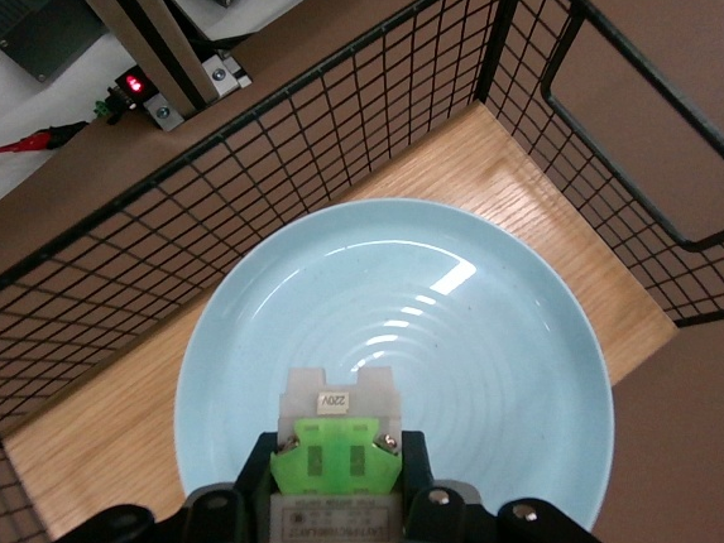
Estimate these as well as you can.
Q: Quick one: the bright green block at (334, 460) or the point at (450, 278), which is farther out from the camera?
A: point at (450, 278)
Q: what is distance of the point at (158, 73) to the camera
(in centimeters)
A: 38.0
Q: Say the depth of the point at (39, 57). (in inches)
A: 17.5
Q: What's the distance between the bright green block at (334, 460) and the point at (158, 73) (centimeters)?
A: 35.3
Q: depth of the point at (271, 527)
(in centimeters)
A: 13.1
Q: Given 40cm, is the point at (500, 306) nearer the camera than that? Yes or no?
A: yes
